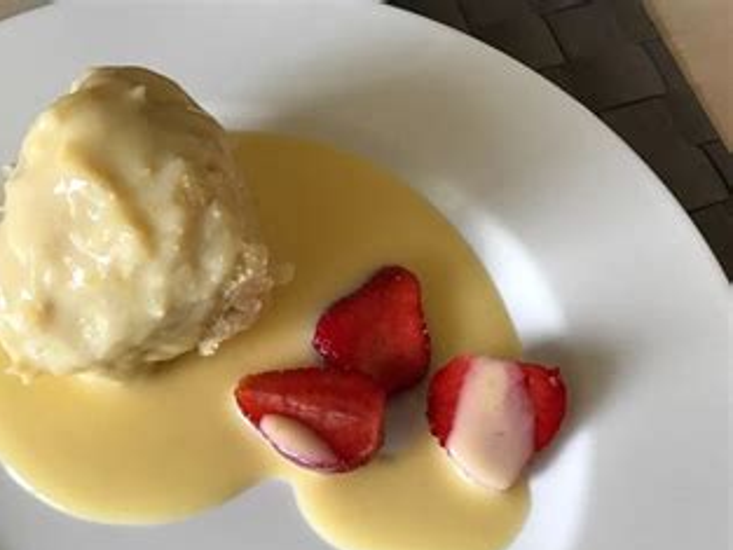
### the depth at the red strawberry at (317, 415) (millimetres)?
Around 513 millimetres.

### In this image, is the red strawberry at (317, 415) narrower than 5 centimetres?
yes

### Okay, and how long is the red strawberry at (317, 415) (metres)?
Best guess, 0.036 metres.

